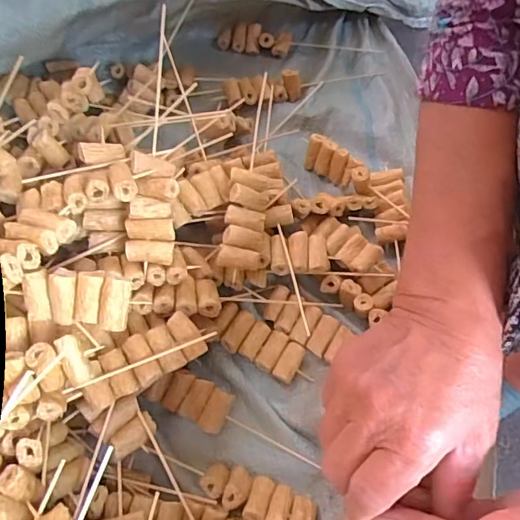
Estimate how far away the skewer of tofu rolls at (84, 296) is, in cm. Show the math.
Edges: (22, 290), (132, 303)
True size: about 7.9 cm
Size in pixels = sqrt((132 - 22)^2 + (303 - 290)^2) = 111 px
Focal length: about 480 px
Distance = focal length * true size / size in pixels = 480 * 7.9 / 111 = 34.2 cm
